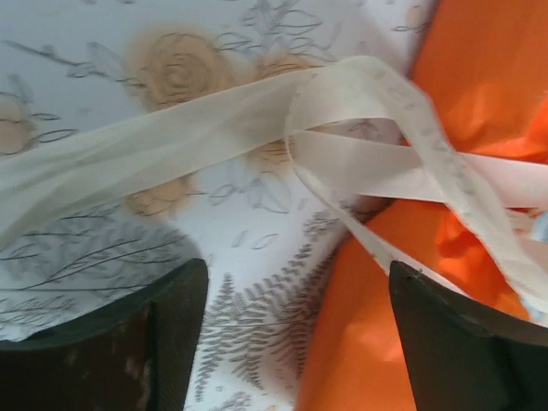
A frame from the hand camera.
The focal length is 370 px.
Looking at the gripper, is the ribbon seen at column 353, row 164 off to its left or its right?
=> right
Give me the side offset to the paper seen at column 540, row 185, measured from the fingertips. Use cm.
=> 10.4 cm right
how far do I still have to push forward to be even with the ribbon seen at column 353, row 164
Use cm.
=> about 4.6 cm
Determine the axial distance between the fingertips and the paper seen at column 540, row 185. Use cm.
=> about 3.1 cm
